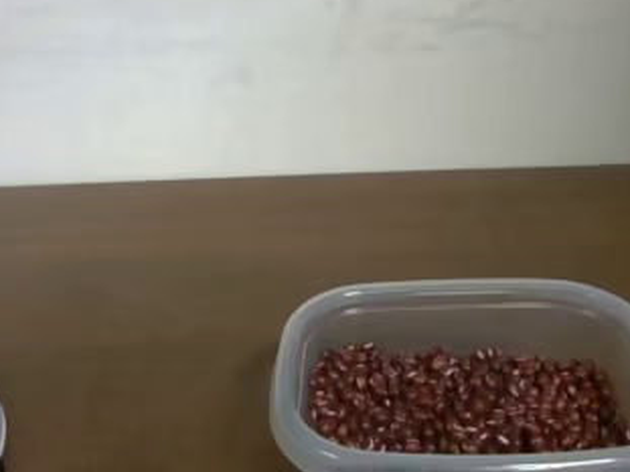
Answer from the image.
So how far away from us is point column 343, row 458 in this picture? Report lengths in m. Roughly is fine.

0.22 m

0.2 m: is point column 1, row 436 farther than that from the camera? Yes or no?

yes

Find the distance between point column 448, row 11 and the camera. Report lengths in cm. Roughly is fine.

56 cm

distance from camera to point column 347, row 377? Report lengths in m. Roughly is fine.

0.29 m

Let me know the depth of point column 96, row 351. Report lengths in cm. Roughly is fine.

41 cm

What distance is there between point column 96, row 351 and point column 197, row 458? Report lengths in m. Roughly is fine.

0.12 m

